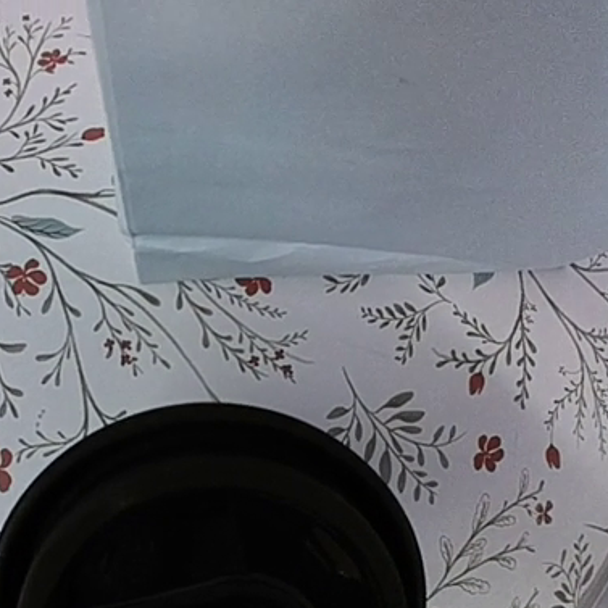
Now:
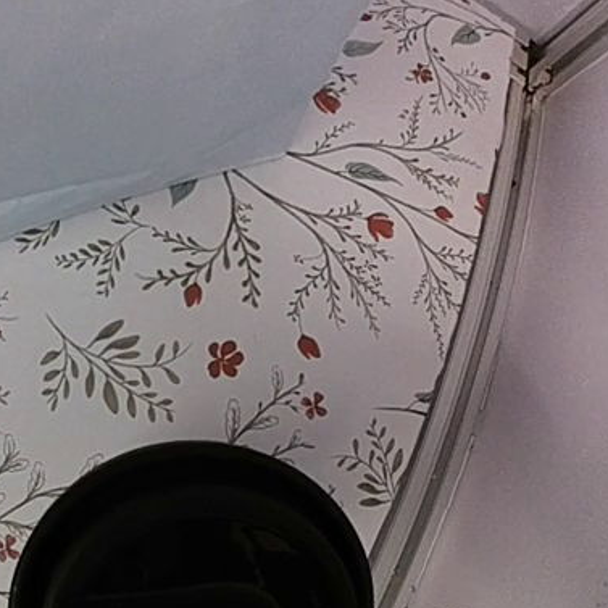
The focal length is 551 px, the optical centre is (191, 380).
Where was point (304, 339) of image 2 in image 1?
[551, 448]
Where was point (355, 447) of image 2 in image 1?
[562, 557]
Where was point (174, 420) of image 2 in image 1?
[435, 502]
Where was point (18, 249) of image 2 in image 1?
[325, 287]
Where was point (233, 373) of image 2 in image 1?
[492, 468]
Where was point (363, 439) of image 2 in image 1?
[570, 551]
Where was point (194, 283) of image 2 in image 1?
[479, 371]
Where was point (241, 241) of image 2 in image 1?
[523, 340]
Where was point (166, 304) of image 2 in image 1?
[453, 386]
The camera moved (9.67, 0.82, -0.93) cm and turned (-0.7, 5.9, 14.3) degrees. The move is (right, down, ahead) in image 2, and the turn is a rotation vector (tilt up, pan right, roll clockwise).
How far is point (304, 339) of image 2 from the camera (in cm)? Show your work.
Same point in image 1: (551, 448)
Lens distortion: too large to triangulate
Depth ~ 24.3 cm
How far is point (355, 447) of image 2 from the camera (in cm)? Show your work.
Same point in image 1: (562, 557)
Lens distortion: too large to triangulate
Depth ~ 24.2 cm
